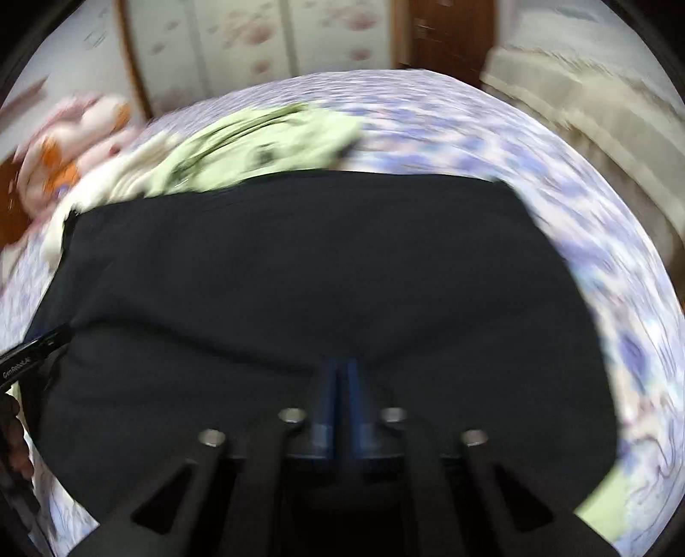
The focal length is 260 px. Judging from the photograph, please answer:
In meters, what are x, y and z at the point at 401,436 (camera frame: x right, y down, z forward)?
(0.018, 0.043, 0.069)

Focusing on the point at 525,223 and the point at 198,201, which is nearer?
the point at 525,223

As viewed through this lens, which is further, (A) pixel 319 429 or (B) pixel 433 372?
(B) pixel 433 372

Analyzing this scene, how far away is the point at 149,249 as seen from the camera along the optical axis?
17.5 cm

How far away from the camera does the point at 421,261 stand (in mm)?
149

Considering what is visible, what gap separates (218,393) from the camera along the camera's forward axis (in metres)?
0.118

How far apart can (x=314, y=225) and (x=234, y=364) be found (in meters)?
0.104

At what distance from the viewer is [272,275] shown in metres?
0.155

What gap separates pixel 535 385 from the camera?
0.099 m

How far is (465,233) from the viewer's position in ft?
0.513

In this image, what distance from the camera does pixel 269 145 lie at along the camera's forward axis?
25.4 cm

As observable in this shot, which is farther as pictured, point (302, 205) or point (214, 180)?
point (214, 180)

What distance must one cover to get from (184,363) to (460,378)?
0.489 ft

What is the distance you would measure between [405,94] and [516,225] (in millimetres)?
519

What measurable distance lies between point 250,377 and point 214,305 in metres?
0.053

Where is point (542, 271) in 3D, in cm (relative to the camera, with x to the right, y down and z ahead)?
(13.0, -1.5, 13.4)

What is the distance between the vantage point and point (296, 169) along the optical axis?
0.743 ft

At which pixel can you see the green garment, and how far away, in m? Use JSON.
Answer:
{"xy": [266, 146], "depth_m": 0.259}
